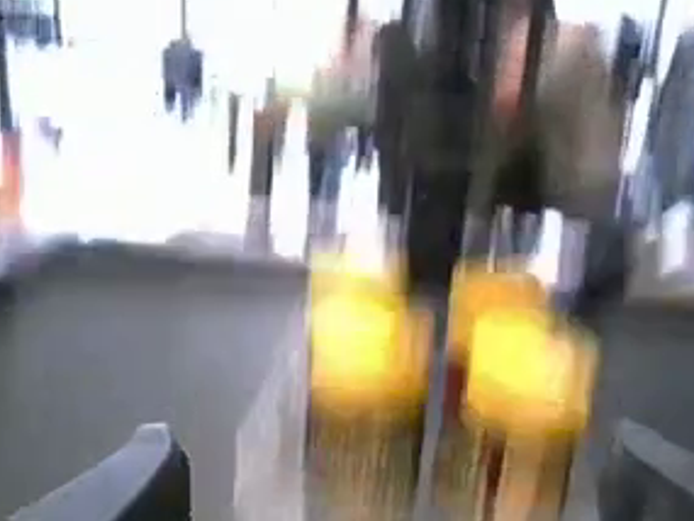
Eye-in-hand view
**Question:** What's the camera depth reading for point column 20, row 62?
A) 228.0 inches
B) 60.9 inches
C) 117.8 inches
**Answer:** C

**Question:** distance point column 159, row 483 and point column 237, row 264
A) 22.7 inches
B) 33.4 inches
**Answer:** A

**Question:** Depth of point column 463, row 517 from the viewer?
A) 25.3 inches
B) 12.4 inches
**Answer:** B

**Question:** how much deeper in the frame is point column 454, row 217 than point column 159, row 483
A) 22.0 inches
B) 10.0 inches
C) 48.2 inches
**Answer:** B

**Question:** If I'm looking through this camera, how far away is point column 451, row 471?
A) 12.5 inches
B) 3.3 inches
C) 6.5 inches
**Answer:** A

**Question:** How far from the camera would you say point column 563, row 454 is?
A) 34.6 inches
B) 12.0 inches
C) 7.1 inches
D) 20.4 inches
**Answer:** B

